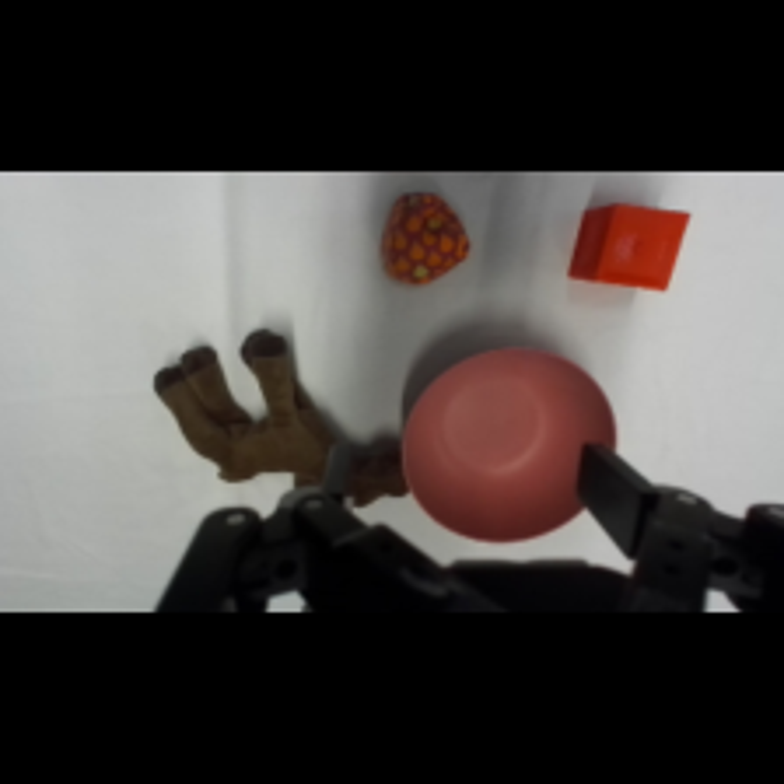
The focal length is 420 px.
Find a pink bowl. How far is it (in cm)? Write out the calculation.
Position in the image: (495, 446)
Edge pixels: (458, 529), (553, 358)
Size in pixels = √((553 − 458)² + (529 − 358)²) = 196 px
True size ≈ 17.5 cm
Distance = focal length × true size ÷ size in pixels = 420 × 17.5 ÷ 196 = 37.5 cm
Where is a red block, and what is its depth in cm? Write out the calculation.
Position in the image: (617, 243)
Edge pixels: (624, 285), (634, 209)
Size in pixels = √((634 − 624)² + (285 − 209)²) = 77 px
True size ≈ 5.4 cm
Distance = focal length × true size ÷ size in pixels = 420 × 5.4 ÷ 77 = 29.5 cm
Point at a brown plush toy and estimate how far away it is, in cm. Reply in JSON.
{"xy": [292, 439], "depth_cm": 36.2}
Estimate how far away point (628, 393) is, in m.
0.402
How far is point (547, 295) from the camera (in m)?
0.377
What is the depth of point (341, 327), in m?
0.386
